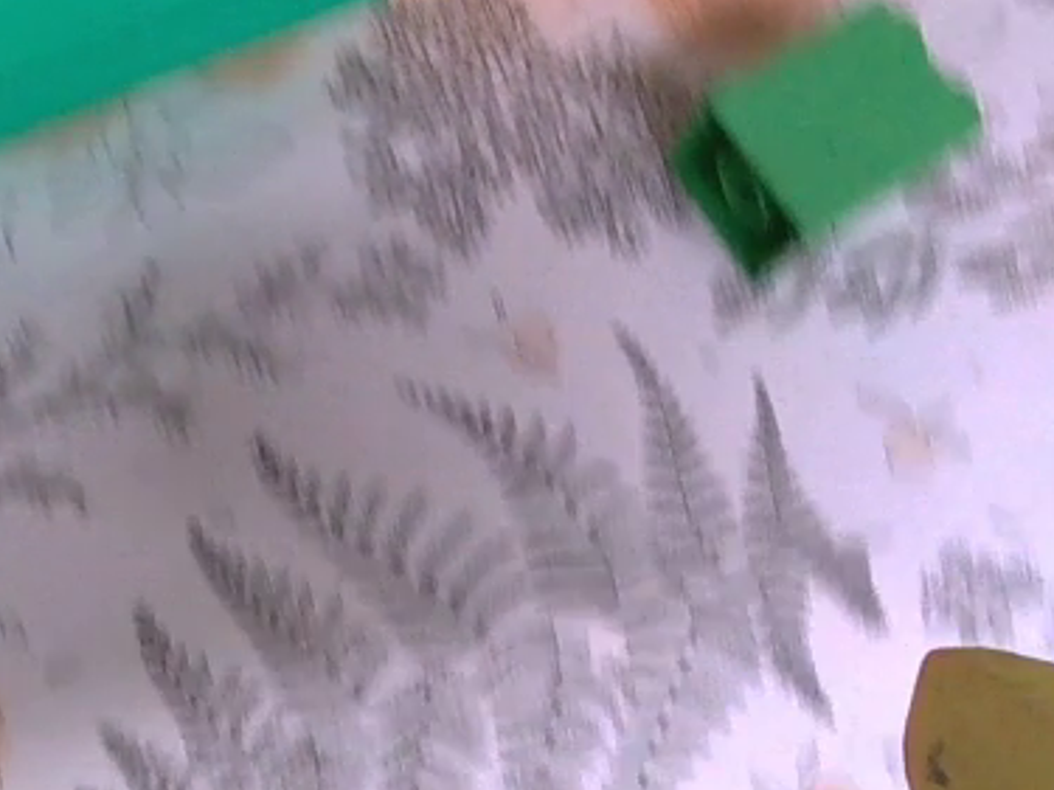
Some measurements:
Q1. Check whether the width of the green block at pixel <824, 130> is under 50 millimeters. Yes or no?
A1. Yes.

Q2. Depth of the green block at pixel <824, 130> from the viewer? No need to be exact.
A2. The green block at pixel <824, 130> is at a depth of 0.19 meters.

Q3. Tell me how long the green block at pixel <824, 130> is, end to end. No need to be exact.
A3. Taking its longest dimension, the green block at pixel <824, 130> measures about 0.05 meters.

